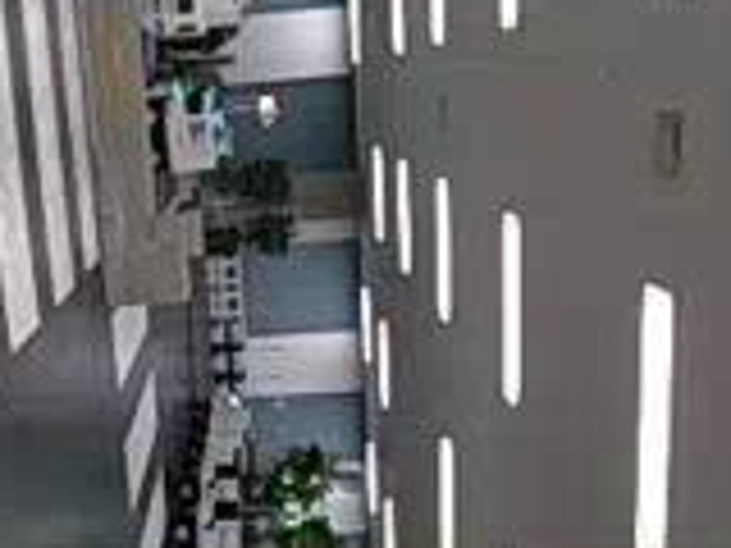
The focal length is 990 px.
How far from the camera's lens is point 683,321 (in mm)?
4160

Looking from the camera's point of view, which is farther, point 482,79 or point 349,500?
point 349,500

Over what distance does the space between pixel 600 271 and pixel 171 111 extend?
4948mm

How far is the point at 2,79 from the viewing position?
4102 mm

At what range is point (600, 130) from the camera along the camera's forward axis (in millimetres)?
4987

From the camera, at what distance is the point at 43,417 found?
14.545 ft

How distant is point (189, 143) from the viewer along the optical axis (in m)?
9.10

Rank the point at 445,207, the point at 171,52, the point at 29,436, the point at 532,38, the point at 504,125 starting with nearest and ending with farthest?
1. the point at 29,436
2. the point at 532,38
3. the point at 504,125
4. the point at 445,207
5. the point at 171,52

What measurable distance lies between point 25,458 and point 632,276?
9.060 feet

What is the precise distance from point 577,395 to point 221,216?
7.16m

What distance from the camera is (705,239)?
13.024 feet

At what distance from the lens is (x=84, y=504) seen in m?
5.28

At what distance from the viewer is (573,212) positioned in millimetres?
5424

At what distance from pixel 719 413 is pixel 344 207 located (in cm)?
825.6

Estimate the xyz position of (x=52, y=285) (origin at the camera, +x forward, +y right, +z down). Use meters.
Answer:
(4.850, -1.579, 0.050)

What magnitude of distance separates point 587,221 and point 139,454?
3.99 meters

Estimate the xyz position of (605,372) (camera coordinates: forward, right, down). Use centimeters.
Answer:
(504.9, 110.0, 47.6)

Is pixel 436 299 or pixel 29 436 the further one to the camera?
pixel 436 299

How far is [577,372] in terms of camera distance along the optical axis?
5455 millimetres

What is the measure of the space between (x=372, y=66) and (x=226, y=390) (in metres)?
4.14

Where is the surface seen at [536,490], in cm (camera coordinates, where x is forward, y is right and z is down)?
(628.1, 99.8, 131.9)

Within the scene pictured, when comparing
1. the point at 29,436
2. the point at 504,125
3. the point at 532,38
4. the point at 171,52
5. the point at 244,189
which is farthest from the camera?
the point at 244,189

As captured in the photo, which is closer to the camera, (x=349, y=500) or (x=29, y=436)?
(x=29, y=436)
